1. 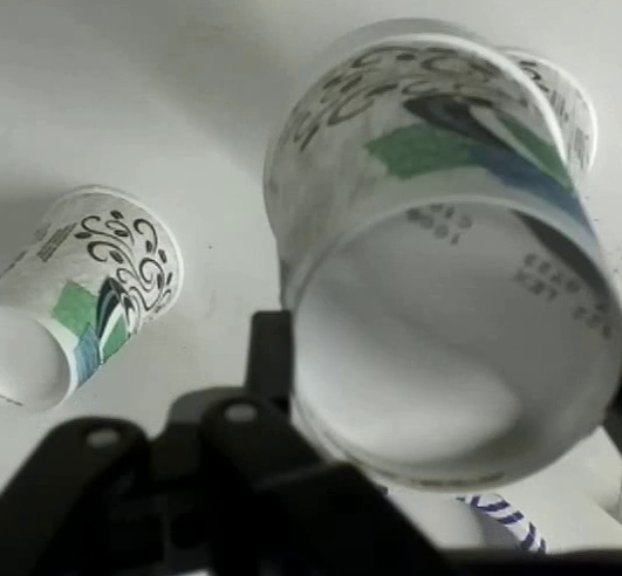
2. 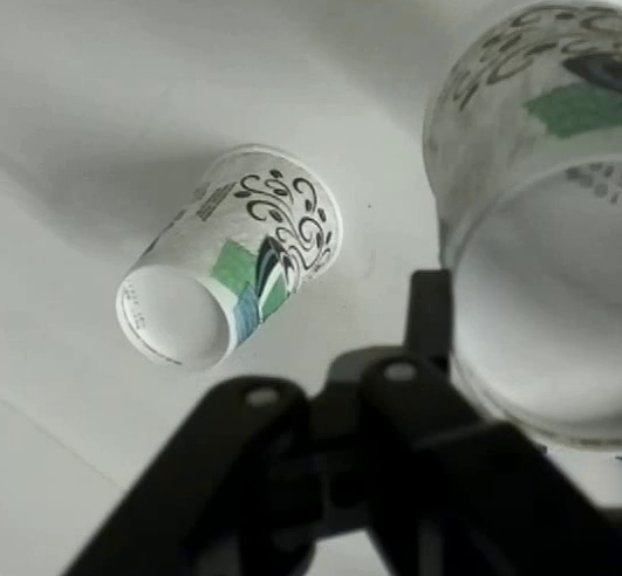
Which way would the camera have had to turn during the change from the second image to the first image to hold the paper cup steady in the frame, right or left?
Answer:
left
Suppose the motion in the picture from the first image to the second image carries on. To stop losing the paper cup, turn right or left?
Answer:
right
